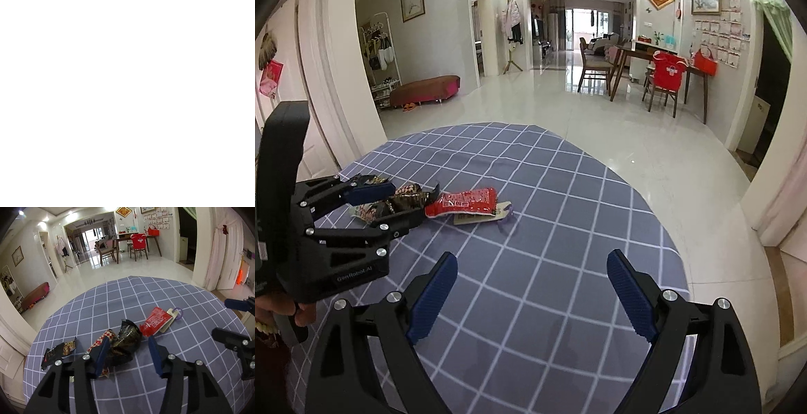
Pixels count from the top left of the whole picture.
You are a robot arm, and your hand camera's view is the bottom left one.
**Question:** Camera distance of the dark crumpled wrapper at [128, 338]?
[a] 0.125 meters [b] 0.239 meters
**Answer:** [a]

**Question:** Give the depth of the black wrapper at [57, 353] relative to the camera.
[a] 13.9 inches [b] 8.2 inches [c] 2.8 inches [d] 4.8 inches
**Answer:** [d]

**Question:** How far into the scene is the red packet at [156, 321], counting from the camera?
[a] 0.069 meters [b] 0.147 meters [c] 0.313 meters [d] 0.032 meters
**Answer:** [b]

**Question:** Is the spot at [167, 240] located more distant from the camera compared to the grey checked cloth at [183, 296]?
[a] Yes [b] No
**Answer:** [a]

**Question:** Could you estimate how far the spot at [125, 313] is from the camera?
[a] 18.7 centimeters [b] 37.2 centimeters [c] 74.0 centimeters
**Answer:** [a]

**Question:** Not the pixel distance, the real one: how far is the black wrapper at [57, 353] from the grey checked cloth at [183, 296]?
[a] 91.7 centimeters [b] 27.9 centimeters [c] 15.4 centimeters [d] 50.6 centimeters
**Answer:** [b]

